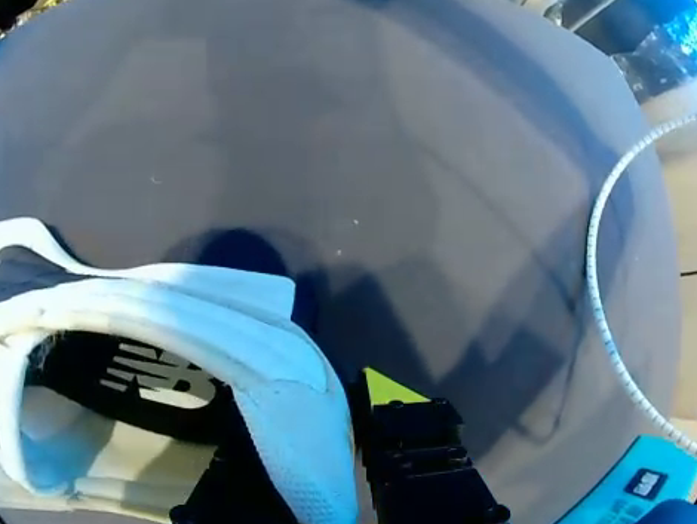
Operator: Distance to the surface at column 491, row 33 exceeds distance to the surface at column 509, row 309 by how much?
[A] 3.8 cm
[B] 1.9 cm
[C] 1.0 cm
Robot: A
Operator: Distance to the surface at column 562, row 34 exceeds distance to the surface at column 347, row 253 by how much?
[A] 6.0 cm
[B] 12.2 cm
Robot: B
Operator: Distance to the surface at column 537, row 215 exceeds distance to the surface at column 405, row 259 by how much?
[A] 3.5 cm
[B] 1.8 cm
[C] 1.0 cm
Robot: A
Operator: distance from the surface at column 347, row 253 to the surface at column 509, row 309?
[A] 6.3 cm
[B] 12.2 cm
Robot: B
Operator: How far into the scene is the surface at column 414, row 193, counting from the camera?
[A] 5.2 cm
[B] 9.8 cm
[C] 18.5 cm
[D] 2.8 cm
Robot: C
Operator: What's the straight distance from the surface at column 562, row 34 over to the surface at column 491, row 33?
[A] 11.4 cm
[B] 39.6 cm
[C] 21.3 cm
Robot: C
Operator: I'm wondering how far the surface at column 414, row 193 is from the surface at column 405, row 259.
[A] 1.9 cm
[B] 4.1 cm
[C] 0.9 cm
[D] 0.4 cm
Robot: B
